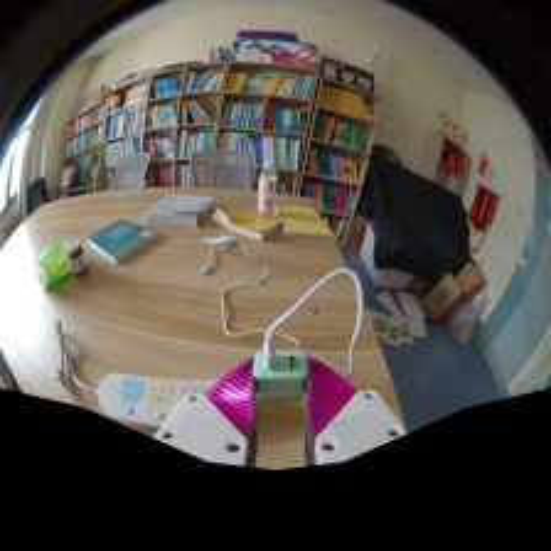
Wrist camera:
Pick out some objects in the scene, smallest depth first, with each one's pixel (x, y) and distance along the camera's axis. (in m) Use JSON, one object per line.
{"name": "white power strip", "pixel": [131, 399], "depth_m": 0.201}
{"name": "teal book", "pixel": [119, 239], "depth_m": 0.519}
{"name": "yellow book", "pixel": [242, 220], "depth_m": 0.703}
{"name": "yellow book", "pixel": [296, 220], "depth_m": 0.780}
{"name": "wooden bookshelf", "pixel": [286, 97], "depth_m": 1.393}
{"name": "gray chair", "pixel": [227, 168], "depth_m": 1.398}
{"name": "cardboard box", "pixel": [441, 303], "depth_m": 1.429}
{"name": "wooden bookshelf", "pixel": [338, 107], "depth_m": 1.456}
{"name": "gray chair", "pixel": [129, 170], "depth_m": 1.587}

